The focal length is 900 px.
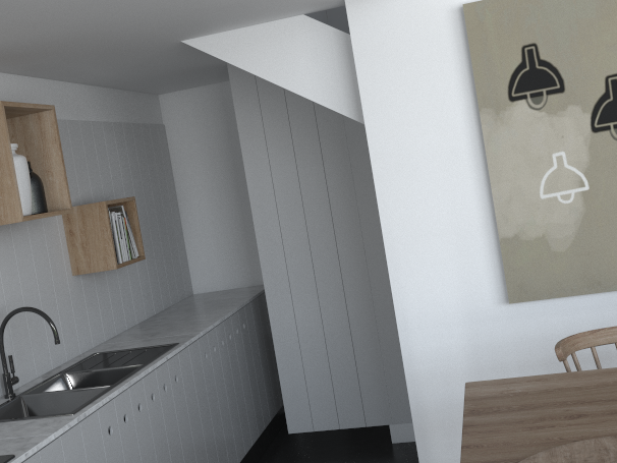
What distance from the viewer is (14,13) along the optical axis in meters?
2.94

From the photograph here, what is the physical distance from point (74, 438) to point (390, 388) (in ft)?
7.99

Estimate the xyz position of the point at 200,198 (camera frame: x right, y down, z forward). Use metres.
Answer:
(-0.75, -0.22, 6.14)

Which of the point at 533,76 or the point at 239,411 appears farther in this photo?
the point at 239,411

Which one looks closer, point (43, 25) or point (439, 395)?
point (43, 25)

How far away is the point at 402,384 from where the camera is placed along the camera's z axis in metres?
5.13

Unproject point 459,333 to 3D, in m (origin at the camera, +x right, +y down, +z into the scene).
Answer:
(0.63, 0.42, 3.83)

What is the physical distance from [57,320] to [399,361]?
195 centimetres

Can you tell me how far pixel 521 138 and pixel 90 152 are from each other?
2.38 meters

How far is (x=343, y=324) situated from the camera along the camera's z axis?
203 inches

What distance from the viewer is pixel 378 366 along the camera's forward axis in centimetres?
514

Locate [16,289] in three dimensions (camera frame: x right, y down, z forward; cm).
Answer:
(-129, 26, 390)

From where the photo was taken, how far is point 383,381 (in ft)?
16.9

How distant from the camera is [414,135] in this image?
378cm

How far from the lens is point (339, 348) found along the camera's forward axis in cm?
517

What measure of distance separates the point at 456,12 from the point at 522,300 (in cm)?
120

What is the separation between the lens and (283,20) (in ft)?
13.1

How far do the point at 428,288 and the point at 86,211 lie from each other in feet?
5.70

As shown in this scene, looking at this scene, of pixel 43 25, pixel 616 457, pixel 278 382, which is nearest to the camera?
pixel 616 457

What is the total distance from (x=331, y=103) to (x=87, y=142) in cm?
157

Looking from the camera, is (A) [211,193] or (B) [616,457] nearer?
(B) [616,457]

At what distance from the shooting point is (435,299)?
12.6 ft

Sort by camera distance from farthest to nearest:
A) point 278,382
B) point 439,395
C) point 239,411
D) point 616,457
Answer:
point 278,382 → point 239,411 → point 439,395 → point 616,457
